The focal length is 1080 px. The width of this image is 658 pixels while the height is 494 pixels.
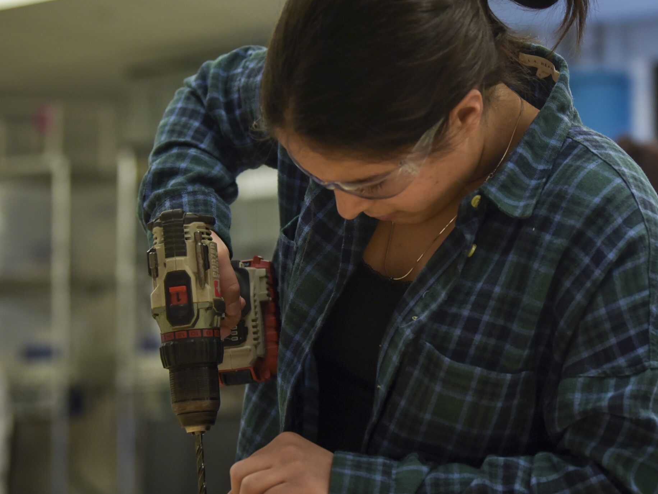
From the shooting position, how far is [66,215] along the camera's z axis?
6359 millimetres

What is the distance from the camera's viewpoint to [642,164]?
2.36 m

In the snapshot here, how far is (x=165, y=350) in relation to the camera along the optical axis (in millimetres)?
1268

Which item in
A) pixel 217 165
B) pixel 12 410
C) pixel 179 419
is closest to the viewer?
pixel 179 419

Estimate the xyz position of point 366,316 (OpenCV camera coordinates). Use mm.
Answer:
(45, 83, 1295)

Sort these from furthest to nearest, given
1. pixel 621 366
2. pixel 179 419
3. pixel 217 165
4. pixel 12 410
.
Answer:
pixel 12 410 > pixel 217 165 > pixel 179 419 > pixel 621 366

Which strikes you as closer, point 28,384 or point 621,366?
point 621,366

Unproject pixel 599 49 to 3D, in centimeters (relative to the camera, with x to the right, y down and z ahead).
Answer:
(152, -111, 601)

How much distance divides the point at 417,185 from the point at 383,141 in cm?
11

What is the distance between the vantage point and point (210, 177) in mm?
1508

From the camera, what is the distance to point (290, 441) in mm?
1167

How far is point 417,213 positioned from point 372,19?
11.2 inches

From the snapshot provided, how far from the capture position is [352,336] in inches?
51.2

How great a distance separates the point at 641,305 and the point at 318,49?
42 centimetres

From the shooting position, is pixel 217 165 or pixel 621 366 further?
pixel 217 165

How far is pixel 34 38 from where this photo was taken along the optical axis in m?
6.00

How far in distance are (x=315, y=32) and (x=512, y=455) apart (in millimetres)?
509

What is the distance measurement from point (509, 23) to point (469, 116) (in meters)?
0.20

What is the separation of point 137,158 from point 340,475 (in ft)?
17.3

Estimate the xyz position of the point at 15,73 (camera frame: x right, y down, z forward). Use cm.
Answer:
(-193, -107, 677)

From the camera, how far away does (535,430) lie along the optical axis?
1.20 meters

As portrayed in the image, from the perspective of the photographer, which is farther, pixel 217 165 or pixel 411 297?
pixel 217 165

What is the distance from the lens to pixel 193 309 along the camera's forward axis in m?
1.27
